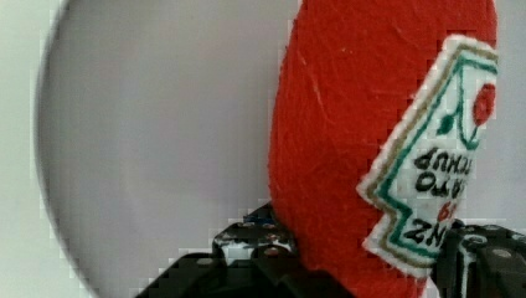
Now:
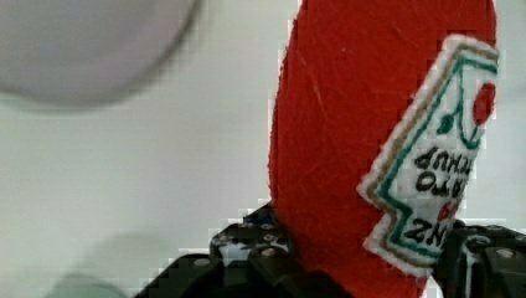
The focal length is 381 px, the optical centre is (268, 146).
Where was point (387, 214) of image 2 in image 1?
moved
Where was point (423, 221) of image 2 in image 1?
moved
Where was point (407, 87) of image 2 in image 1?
moved
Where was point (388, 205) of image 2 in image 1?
moved
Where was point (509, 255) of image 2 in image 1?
on the gripper
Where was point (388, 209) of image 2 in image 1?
moved
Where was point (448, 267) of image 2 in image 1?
on the gripper
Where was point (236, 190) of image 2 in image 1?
out of view
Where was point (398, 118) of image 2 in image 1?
moved
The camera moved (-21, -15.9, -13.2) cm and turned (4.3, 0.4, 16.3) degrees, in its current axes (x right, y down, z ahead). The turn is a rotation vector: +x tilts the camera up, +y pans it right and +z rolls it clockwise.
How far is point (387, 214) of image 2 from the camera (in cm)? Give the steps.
Match in image 1: it moved, so can't triangulate
Depth by eye ≈ 12.1 cm
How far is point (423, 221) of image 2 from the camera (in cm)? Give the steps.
Match in image 1: it moved, so can't triangulate
Depth by eye ≈ 12.4 cm
